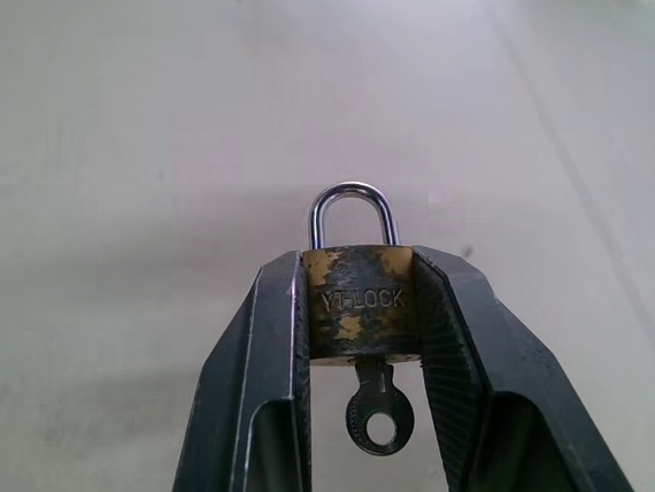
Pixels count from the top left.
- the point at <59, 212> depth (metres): 0.13
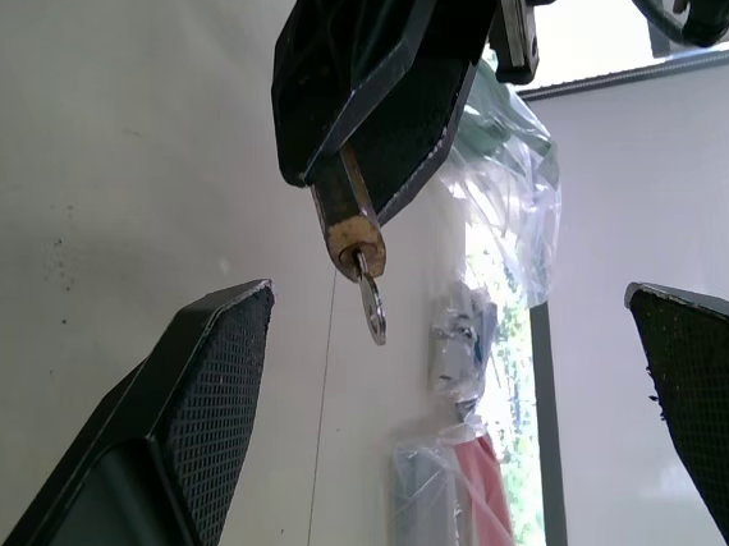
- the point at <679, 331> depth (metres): 0.08
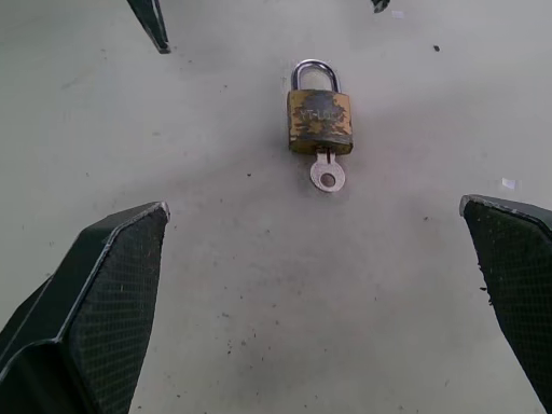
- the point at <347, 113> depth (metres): 0.16
